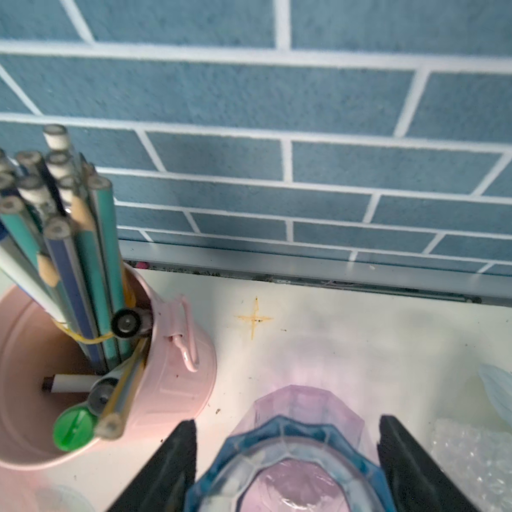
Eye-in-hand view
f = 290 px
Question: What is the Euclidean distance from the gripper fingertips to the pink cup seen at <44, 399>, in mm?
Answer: about 157 mm

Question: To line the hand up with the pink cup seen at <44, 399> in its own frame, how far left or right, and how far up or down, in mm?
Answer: 138 mm to the left / 52 mm down

